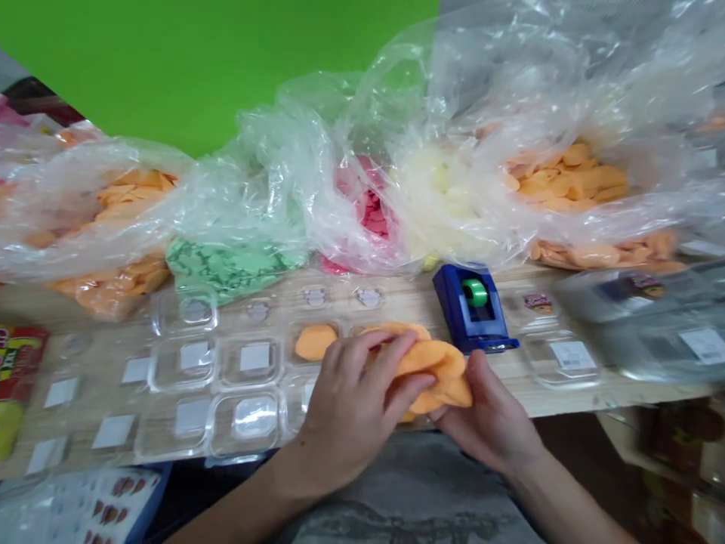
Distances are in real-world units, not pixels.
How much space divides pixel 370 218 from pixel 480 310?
0.26m

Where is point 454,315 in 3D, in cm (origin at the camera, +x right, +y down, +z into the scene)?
(12.2, 7.6, 31.6)

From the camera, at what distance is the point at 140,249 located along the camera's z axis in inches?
13.88

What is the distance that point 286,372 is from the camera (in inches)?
11.81

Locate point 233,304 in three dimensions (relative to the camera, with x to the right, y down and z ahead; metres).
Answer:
(-0.203, 0.068, 0.371)

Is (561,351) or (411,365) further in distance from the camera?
(561,351)

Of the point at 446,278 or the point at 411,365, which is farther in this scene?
the point at 446,278

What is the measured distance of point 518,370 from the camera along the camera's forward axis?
308 mm

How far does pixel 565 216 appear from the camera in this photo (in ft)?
0.98

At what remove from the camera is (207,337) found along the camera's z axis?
0.33 m

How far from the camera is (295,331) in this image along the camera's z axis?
347mm

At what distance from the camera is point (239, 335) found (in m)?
0.34

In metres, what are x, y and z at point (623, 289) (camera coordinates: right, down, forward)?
(0.312, 0.027, 0.287)

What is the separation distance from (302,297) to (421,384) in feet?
0.81

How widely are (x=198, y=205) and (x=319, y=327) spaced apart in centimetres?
29.0

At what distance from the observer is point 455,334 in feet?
1.05

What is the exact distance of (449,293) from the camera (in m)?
0.32

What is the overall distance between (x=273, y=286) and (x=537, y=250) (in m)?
0.42

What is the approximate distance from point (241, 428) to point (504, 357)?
0.36 meters

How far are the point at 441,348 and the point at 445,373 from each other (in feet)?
0.08
